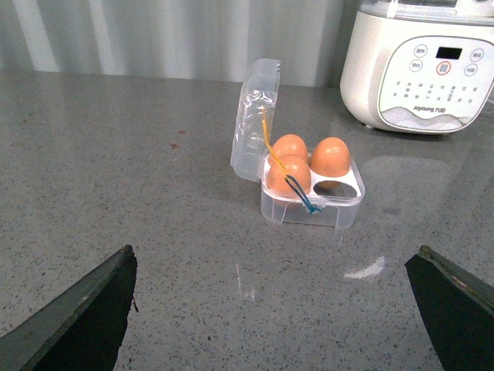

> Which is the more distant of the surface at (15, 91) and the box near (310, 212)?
The surface at (15, 91), by depth.
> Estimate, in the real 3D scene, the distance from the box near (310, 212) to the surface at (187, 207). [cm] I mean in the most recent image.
Roughly 12.5 centimeters.
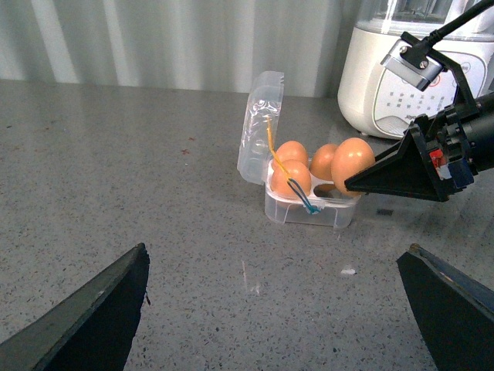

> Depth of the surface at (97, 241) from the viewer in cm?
29.4 centimeters, roughly.
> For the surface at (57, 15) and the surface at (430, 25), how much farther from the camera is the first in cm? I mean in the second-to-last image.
About 24.6 centimeters.
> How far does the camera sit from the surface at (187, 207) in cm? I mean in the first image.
The depth is 34.6 centimeters.
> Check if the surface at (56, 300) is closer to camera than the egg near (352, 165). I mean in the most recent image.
Yes.
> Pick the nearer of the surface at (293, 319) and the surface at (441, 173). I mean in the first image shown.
Going with the surface at (293, 319).
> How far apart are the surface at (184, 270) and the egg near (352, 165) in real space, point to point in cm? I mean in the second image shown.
Roughly 18.2 centimeters in a straight line.
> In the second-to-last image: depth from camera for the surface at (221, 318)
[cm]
Somewhere near 23.8 centimeters.
